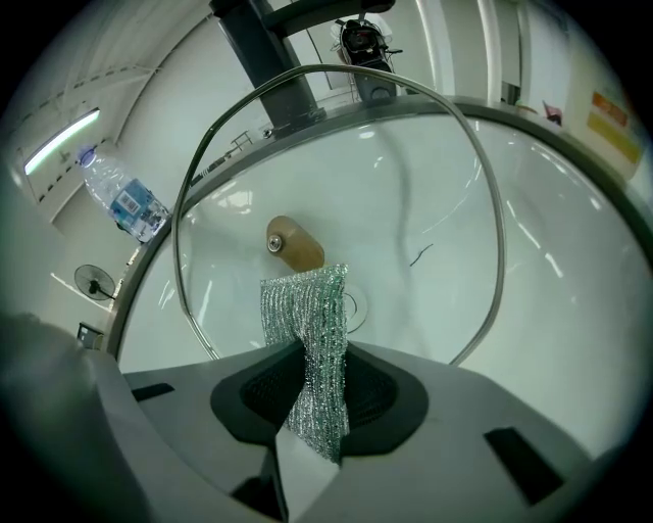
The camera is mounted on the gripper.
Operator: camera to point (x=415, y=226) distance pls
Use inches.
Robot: 6 in from the camera.
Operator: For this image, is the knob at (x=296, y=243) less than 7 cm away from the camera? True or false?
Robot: false
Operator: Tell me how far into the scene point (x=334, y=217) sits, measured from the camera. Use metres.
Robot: About 0.15 m from the camera.
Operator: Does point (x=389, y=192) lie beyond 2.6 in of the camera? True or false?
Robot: true
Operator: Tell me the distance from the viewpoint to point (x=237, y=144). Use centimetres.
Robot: 186 cm or so.
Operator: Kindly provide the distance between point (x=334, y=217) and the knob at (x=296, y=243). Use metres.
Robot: Around 0.05 m, point to point.
